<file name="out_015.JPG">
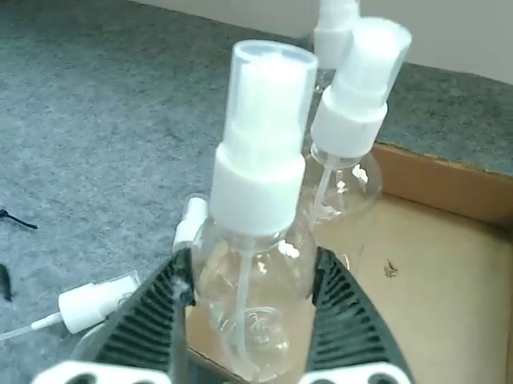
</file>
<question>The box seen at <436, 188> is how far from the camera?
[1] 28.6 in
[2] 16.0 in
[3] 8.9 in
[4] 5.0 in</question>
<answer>3</answer>
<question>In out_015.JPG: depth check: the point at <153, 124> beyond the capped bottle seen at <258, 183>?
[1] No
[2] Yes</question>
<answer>2</answer>
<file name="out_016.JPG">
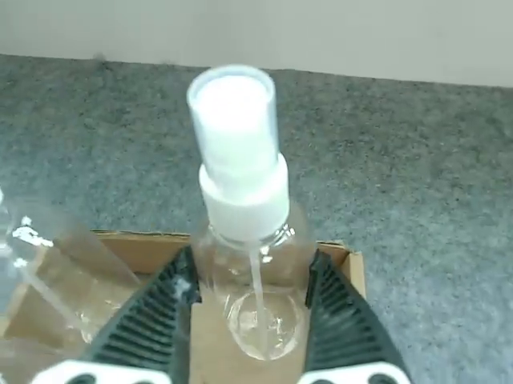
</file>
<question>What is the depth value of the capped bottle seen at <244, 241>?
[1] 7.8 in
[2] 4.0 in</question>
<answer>2</answer>
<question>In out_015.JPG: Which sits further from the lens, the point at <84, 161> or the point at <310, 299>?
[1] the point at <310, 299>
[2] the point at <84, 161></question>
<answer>2</answer>
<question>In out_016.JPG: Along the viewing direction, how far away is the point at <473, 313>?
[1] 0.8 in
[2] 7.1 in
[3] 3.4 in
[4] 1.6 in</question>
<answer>2</answer>
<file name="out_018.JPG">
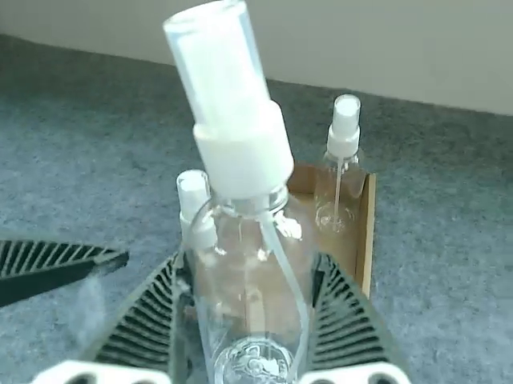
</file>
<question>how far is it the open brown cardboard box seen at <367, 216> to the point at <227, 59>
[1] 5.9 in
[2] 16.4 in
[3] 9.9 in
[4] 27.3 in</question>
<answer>3</answer>
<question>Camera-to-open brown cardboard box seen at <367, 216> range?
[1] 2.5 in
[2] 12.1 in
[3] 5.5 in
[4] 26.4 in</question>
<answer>2</answer>
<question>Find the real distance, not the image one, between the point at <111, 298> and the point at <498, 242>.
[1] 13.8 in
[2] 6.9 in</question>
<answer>1</answer>
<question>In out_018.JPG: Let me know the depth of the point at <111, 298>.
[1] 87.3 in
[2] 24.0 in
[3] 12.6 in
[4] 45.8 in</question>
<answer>3</answer>
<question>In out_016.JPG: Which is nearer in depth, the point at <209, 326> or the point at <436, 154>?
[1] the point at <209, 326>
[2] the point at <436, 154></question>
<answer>1</answer>
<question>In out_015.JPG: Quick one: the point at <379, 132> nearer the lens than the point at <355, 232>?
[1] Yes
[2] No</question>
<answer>2</answer>
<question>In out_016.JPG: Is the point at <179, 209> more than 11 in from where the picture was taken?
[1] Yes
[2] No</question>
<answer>2</answer>
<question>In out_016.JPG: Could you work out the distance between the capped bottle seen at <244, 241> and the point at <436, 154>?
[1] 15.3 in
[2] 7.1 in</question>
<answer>2</answer>
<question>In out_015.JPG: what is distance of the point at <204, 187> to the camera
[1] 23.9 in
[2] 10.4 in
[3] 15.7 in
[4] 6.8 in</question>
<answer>2</answer>
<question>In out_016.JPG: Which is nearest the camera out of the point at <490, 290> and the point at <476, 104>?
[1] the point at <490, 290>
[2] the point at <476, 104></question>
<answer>1</answer>
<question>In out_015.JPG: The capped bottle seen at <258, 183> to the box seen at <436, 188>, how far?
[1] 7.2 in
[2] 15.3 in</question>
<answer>1</answer>
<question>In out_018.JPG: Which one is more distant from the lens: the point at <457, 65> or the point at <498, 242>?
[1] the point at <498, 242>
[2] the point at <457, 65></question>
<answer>2</answer>
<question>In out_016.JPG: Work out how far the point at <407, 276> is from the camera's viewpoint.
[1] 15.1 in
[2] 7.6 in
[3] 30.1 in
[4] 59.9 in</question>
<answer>2</answer>
